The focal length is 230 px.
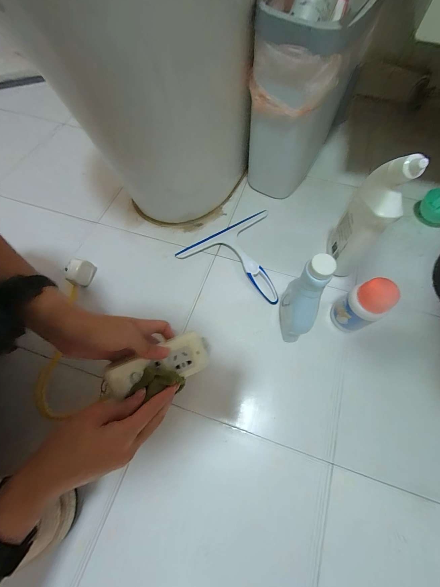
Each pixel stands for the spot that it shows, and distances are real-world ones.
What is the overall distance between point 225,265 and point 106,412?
0.339 meters

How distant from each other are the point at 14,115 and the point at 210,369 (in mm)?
1089

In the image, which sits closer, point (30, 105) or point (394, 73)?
point (394, 73)

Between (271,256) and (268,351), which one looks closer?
(268,351)

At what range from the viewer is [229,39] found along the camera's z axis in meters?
0.377

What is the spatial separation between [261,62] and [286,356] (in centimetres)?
49.5

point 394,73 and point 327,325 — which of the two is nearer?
point 327,325

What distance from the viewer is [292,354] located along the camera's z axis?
424 millimetres

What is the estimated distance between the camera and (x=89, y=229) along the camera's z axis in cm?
58.1

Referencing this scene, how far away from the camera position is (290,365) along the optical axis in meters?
0.417

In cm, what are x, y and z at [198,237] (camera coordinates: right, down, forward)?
(-4.8, -12.9, 54.8)

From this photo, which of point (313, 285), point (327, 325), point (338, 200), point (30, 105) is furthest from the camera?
point (30, 105)

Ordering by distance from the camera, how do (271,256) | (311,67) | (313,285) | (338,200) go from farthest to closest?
(271,256) > (338,200) > (311,67) > (313,285)

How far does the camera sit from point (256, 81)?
394 millimetres

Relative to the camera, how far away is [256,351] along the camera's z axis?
0.430 meters

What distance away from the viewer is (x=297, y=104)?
0.372 meters

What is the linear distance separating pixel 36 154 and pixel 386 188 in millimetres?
1093

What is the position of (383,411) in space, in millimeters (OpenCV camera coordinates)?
(305, 221, 417)

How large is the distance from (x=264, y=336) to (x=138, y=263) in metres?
0.319

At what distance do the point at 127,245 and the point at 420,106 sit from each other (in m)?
0.967

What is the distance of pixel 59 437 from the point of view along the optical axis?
254 mm

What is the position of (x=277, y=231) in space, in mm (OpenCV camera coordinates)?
(159, -165, 622)

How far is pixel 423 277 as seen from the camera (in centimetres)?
47.2
